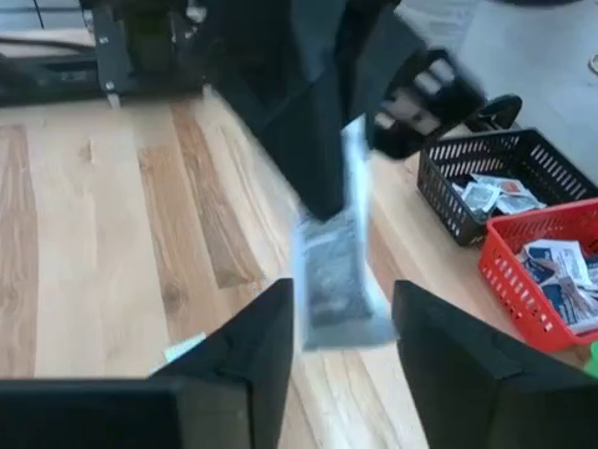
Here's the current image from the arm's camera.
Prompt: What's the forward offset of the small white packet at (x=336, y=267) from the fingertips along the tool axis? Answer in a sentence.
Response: That'd be 0.5 centimeters.

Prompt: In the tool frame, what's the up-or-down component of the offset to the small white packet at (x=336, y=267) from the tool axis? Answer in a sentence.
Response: You need 0.5 centimeters up.

